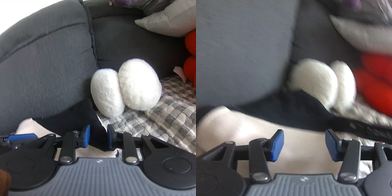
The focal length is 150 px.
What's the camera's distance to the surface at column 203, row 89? 17.3 centimetres.
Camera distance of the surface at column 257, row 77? 23.9 centimetres.
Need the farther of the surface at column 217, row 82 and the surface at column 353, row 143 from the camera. The surface at column 217, row 82.
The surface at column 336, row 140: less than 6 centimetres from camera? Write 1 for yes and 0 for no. 0
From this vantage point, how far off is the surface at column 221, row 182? 5.2 centimetres.
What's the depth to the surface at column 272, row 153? 9.4 centimetres.
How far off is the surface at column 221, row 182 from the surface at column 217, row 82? 16.3 centimetres.
